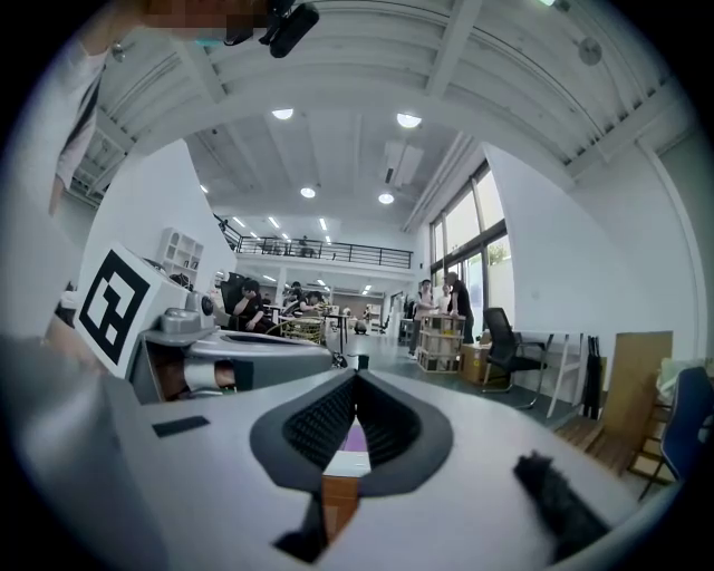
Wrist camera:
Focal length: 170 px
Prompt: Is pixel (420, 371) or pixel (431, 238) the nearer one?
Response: pixel (420, 371)

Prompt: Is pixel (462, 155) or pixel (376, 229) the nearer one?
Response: pixel (462, 155)

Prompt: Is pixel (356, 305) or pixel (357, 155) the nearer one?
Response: pixel (357, 155)

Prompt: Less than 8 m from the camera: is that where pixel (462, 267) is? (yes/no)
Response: Yes.

